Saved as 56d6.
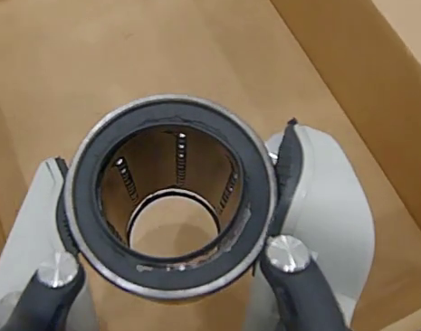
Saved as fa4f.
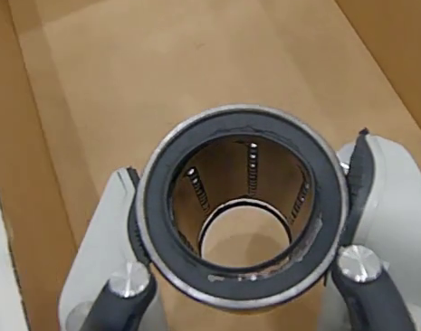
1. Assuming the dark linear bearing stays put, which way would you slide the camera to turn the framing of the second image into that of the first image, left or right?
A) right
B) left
A
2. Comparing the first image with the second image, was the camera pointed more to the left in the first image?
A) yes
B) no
B
